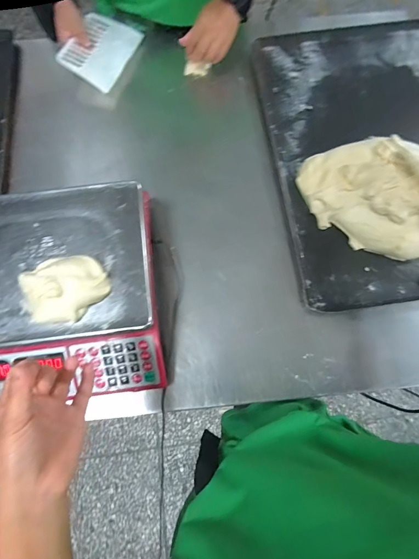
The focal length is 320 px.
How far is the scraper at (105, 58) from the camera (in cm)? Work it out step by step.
Edges: (123, 22), (84, 81)
Real size ≈ 14.5 cm
Size in the image = √((123 - 84)² + (81 - 22)²) = 71 px
Depth = focal length · real size / size in the image = 320 · 14.5 / 71 = 65.4 cm
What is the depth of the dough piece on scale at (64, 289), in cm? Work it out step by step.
Edges: (19, 288), (110, 288)
Real size ≈ 12.0 cm
Size in the image = 110 - 19 = 91 px
Depth = focal length · real size / size in the image = 320 · 12.0 / 91 = 42.2 cm
